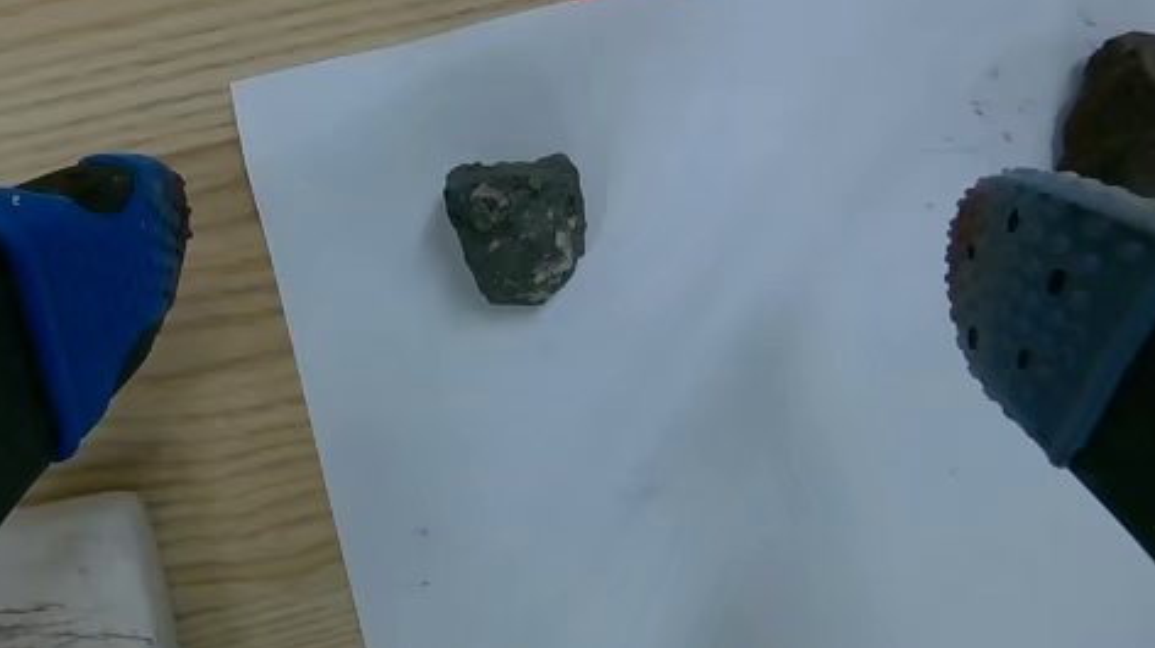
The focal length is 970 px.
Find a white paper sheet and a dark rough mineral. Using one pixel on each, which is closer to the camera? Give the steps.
White paper sheet: pixel (708, 504), depth ≈ 16.9 cm
Dark rough mineral: pixel (517, 211), depth ≈ 14.6 cm
Compare the depths: 14.6 < 16.9
Closer to the camera: dark rough mineral
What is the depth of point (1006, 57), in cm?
16.5
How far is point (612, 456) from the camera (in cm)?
16.8
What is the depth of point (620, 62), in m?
0.165
